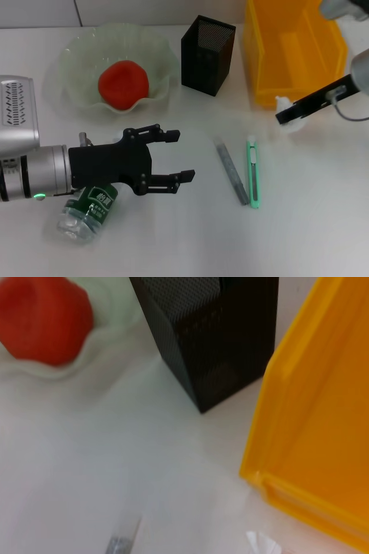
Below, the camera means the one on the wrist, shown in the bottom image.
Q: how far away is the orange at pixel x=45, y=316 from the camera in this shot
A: 0.300 metres
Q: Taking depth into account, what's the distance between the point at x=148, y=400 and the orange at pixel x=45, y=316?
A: 0.109 metres
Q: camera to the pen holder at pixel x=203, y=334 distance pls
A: 0.213 metres
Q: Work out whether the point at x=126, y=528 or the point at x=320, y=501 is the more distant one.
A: the point at x=126, y=528
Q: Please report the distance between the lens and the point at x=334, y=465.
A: 0.260 metres
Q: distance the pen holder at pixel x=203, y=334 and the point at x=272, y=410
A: 0.066 metres
